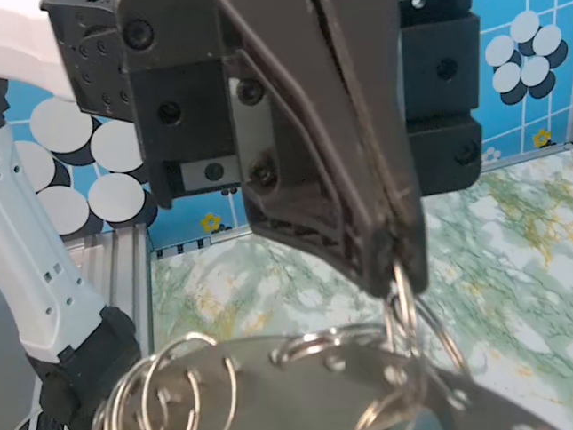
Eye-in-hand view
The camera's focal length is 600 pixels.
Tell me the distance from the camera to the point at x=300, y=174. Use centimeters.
approximately 15.3 centimetres
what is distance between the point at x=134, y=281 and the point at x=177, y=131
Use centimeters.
approximately 67.5 centimetres
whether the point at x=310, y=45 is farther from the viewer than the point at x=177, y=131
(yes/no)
no
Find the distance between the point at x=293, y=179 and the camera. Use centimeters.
approximately 15.5 centimetres
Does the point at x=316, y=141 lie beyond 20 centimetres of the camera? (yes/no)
no
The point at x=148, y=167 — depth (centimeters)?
approximately 17.9 centimetres
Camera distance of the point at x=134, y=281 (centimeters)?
approximately 81.7 centimetres
